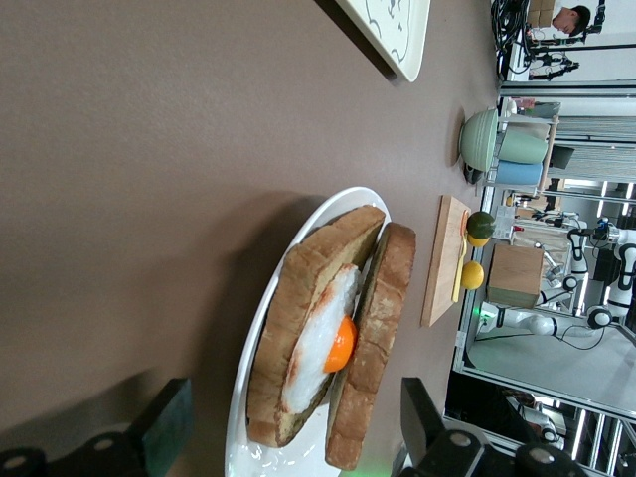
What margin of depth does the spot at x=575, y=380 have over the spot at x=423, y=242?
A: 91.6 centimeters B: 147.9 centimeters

B

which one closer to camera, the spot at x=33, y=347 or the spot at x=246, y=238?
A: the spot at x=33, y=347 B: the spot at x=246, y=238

A

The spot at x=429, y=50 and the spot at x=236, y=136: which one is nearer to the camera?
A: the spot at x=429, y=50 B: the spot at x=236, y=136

B

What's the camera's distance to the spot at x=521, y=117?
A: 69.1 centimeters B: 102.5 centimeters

B

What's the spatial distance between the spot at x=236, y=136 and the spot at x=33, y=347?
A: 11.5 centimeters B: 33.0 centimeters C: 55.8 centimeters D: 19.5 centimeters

A

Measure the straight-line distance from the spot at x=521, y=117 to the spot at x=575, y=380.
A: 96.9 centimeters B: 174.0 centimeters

B

